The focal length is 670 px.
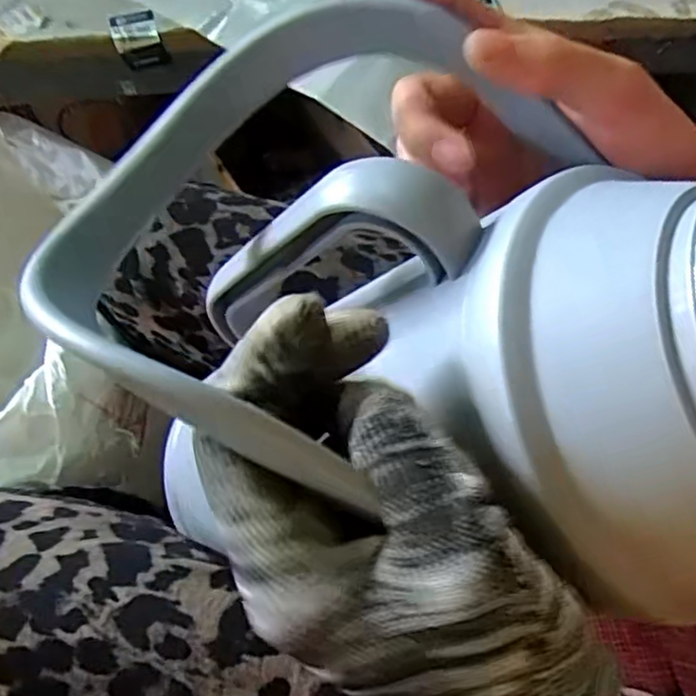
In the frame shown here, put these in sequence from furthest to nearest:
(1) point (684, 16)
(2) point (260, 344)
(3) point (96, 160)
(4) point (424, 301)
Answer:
1. (3) point (96, 160)
2. (1) point (684, 16)
3. (4) point (424, 301)
4. (2) point (260, 344)

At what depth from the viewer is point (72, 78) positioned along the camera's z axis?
1.743 ft

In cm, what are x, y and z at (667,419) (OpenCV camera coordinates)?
(8.4, 1.9, 17.1)

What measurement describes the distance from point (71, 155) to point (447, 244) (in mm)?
465

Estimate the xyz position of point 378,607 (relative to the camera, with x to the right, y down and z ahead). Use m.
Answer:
(0.008, 0.061, 0.157)

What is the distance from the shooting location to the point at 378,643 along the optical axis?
156mm

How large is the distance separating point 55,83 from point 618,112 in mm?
464

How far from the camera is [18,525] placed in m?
0.37

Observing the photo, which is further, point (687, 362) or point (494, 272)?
point (494, 272)

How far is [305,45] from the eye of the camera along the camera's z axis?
0.827 ft

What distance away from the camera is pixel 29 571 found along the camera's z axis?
35.2 cm

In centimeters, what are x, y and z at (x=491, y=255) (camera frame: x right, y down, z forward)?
(4.4, -2.8, 19.9)

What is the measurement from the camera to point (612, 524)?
0.579 feet

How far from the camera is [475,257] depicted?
20.6 cm

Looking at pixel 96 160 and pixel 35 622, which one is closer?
pixel 35 622

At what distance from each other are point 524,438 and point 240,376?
0.256ft

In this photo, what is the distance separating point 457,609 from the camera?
0.15 meters

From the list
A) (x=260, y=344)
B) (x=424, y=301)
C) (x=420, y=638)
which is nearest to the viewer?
(x=420, y=638)

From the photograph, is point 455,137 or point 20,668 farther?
point 20,668

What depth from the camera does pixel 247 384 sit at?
0.18m

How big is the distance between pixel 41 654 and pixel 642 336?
1.048ft

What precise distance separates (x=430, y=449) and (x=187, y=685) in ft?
0.79
